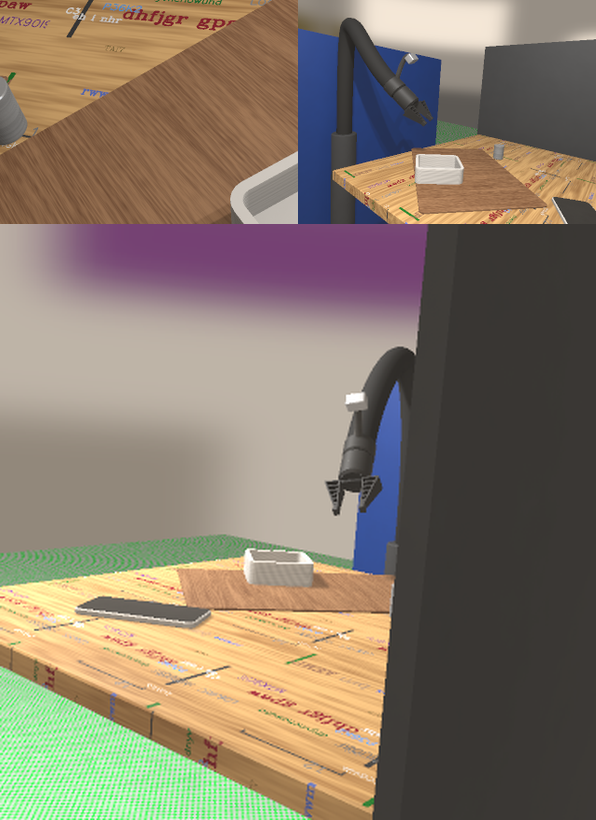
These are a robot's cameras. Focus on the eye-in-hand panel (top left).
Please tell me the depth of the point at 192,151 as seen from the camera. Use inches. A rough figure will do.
Depth: 14in.
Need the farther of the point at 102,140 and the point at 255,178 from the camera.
Probably the point at 102,140.
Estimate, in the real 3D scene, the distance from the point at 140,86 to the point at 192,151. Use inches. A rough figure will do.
Looks like 3in.
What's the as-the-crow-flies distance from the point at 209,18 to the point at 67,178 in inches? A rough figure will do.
8in or so.
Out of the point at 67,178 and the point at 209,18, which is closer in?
The point at 67,178 is nearer the lens.
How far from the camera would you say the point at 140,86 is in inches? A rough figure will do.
Close to 16in.
